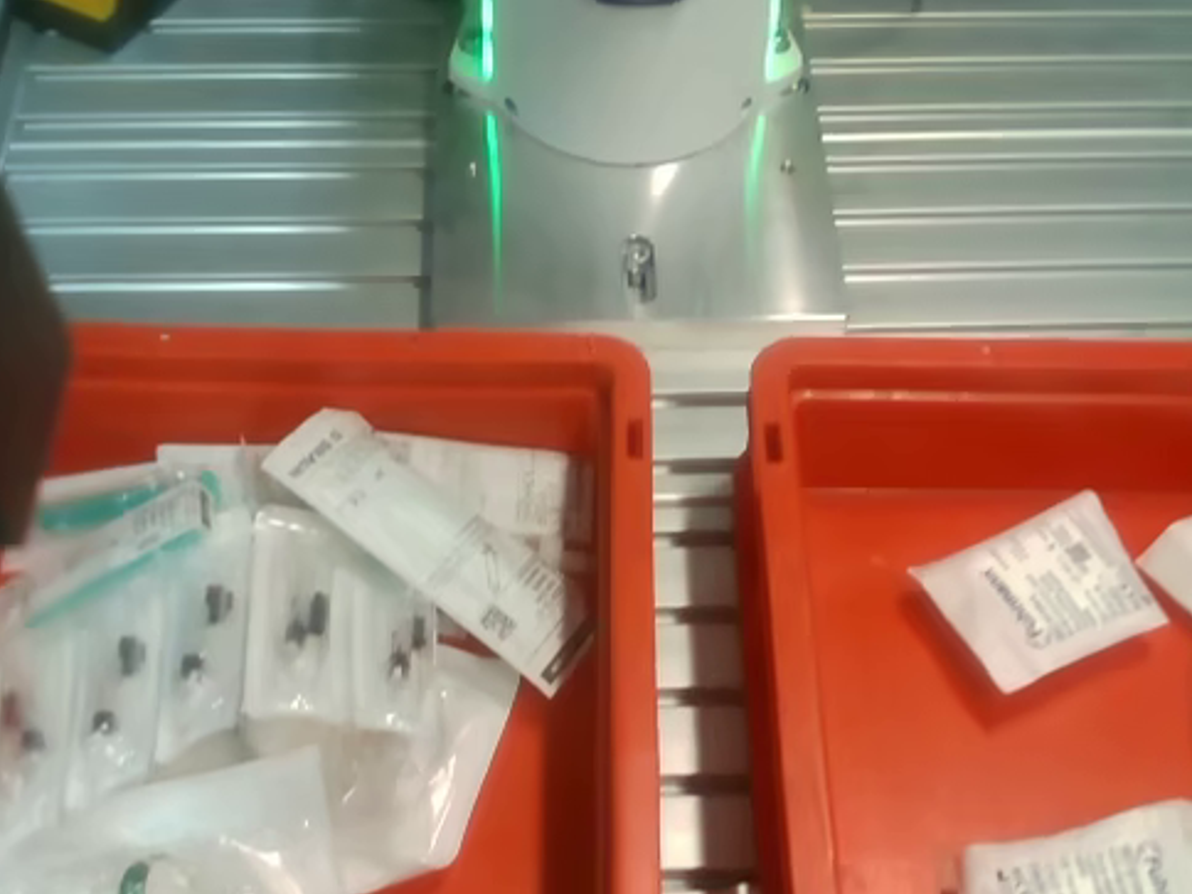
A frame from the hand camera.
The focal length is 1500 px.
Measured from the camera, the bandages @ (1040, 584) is 61.8 centimetres away.
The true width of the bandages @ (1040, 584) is 8.2 centimetres.
